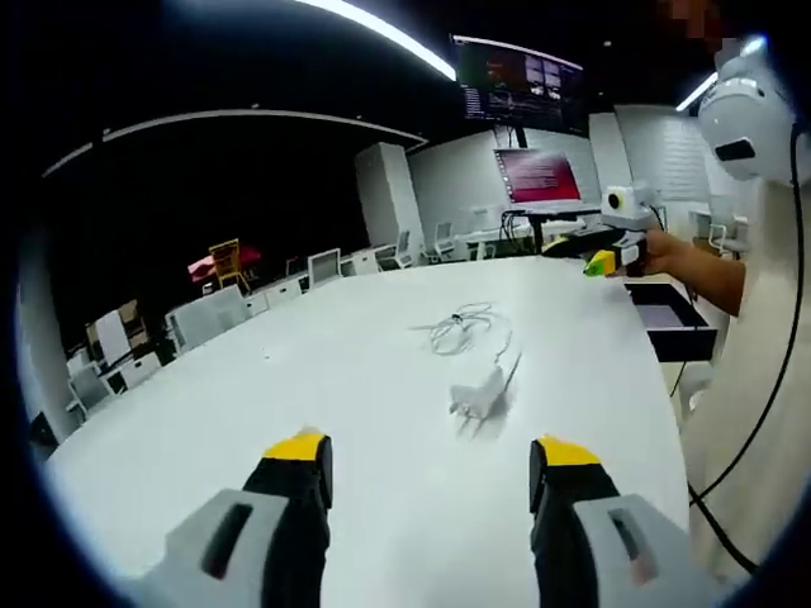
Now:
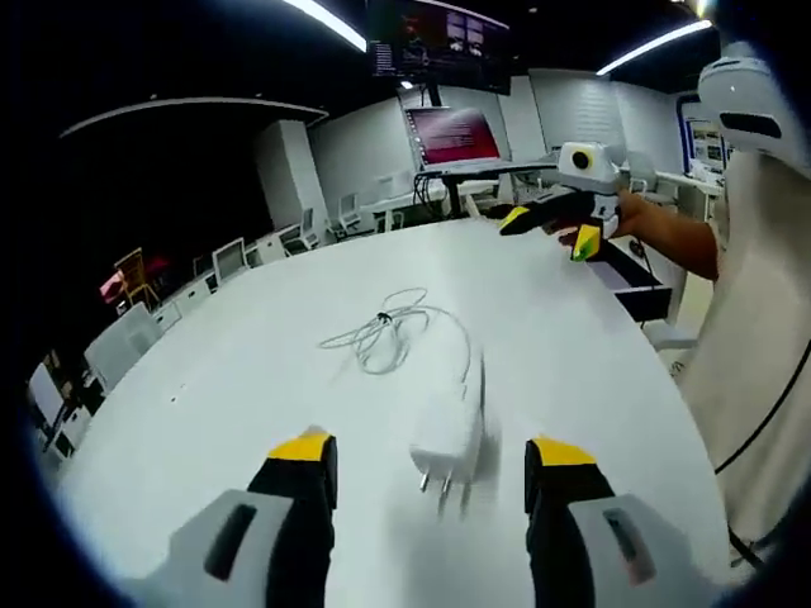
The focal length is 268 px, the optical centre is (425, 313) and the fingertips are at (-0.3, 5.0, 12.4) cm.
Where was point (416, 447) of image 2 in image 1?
[453, 384]
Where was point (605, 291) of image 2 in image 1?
[637, 322]
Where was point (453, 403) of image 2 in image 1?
[486, 361]
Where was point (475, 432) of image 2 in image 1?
[496, 382]
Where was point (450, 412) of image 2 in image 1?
[482, 368]
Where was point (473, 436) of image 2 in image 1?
[493, 382]
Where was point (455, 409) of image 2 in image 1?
[486, 367]
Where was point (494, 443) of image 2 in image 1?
[509, 400]
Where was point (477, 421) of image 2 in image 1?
[500, 377]
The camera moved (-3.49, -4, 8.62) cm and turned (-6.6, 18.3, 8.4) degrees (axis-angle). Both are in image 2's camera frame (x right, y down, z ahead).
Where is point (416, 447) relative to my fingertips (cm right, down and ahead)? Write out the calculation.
In image 1: (453, 384)
Lens distortion: too large to triangulate
Depth by eye: about 13.2 cm
Right of the camera: about -0.5 cm
Down from the camera: about 7.3 cm
From the fingertips = (right, down, depth) - fingertips = (-0.5, 7.3, 13.2) - (-0.3, 5.0, 12.4) = (-0.2, 2.3, 0.8) cm
Would closing now pinch that exact spot? no
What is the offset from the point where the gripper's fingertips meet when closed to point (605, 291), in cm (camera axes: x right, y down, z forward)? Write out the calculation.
In image 1: (637, 322)
Lens distortion: too large to triangulate
Depth by eye: about 26.7 cm
Right of the camera: about 21.4 cm
Down from the camera: about -2.5 cm
From the fingertips = (right, down, depth) - fingertips = (21.4, -2.5, 26.7) - (-0.3, 5.0, 12.4) = (21.7, -7.5, 14.3) cm
Would closing now pinch that exact spot? no
